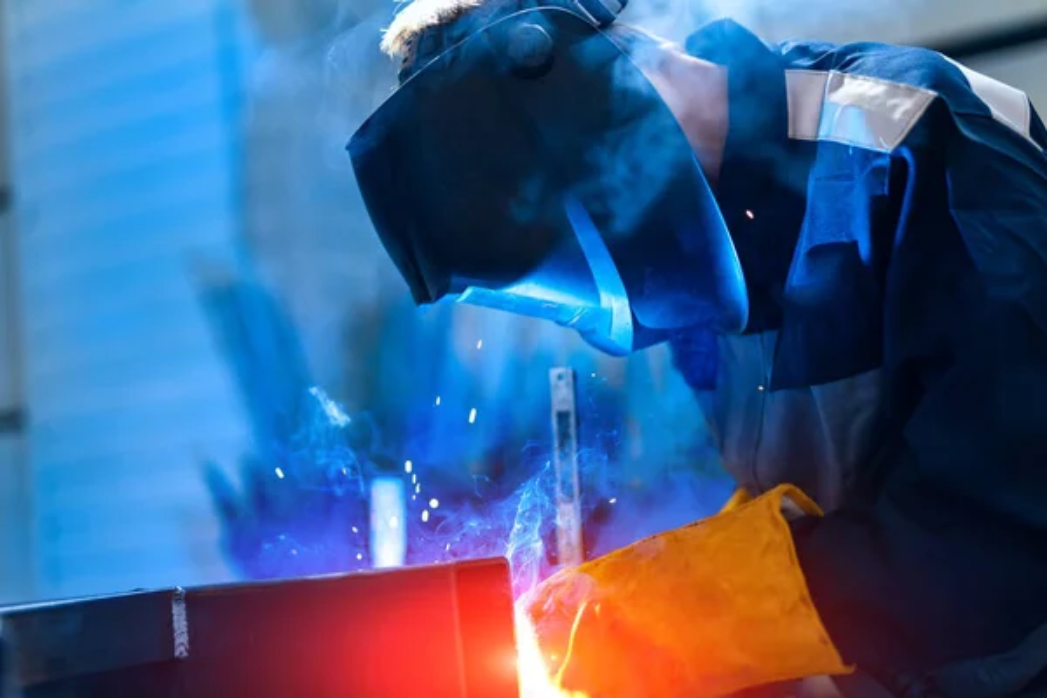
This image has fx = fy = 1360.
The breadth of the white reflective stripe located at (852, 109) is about 5.4 centimetres.
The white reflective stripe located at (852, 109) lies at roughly 106.9 centimetres from the camera.
